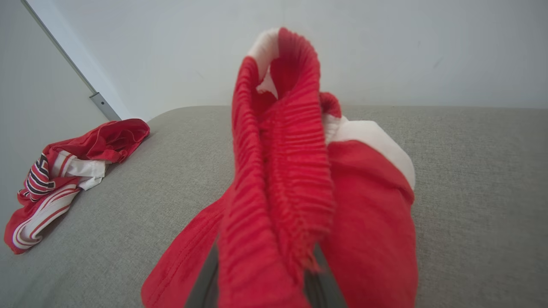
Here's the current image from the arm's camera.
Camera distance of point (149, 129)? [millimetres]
approx. 404 mm
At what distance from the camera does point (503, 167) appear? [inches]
approx. 6.3 in
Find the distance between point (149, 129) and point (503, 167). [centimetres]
approx. 50.0 cm
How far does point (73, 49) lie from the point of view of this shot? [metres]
approx. 0.837 m
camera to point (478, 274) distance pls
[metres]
approx. 0.115 m
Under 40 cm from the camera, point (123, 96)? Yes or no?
no
